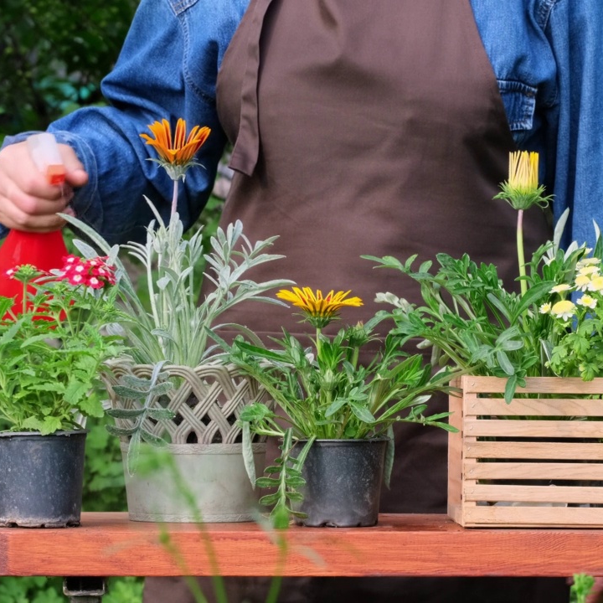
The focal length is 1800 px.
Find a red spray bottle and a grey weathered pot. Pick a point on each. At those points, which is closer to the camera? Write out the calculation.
Red spray bottle: at (30, 241), depth ≈ 208.1 cm
Grey weathered pot: at (192, 445), depth ≈ 188.7 cm
Depths: 188.7 < 208.1
Closer to the camera: grey weathered pot
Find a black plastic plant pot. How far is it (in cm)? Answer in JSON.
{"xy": [35, 477], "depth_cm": 182.9}
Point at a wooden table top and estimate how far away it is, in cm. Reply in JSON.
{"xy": [386, 552], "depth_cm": 178.2}
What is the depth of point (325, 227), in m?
2.24
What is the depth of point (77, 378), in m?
1.83
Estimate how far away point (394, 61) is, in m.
2.21
